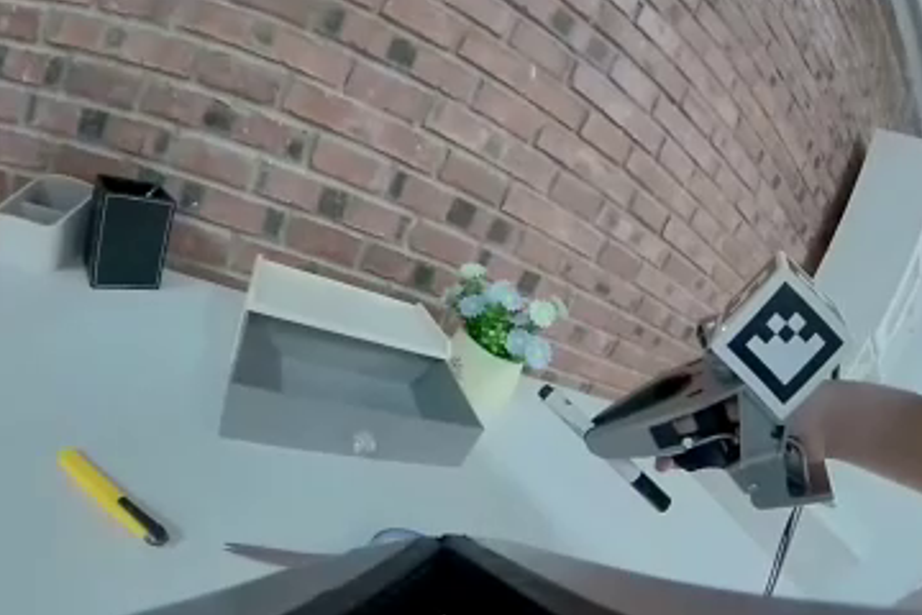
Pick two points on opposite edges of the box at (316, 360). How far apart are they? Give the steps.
Actual size: about 25.5 cm
Opposite edges: (234, 345), (463, 387)
Size in pixels = sqrt((463 - 234)^2 + (387 - 345)^2) = 233 px
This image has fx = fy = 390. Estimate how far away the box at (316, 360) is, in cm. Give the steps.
Depth = focal length * actual size / size in pixels = 390 * 25.5 / 233 = 42.7 cm
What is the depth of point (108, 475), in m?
0.21
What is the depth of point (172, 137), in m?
0.43
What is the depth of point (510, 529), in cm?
34.1
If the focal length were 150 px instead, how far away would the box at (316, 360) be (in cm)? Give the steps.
Depth = focal length * actual size / size in pixels = 150 * 25.5 / 233 = 16.4 cm
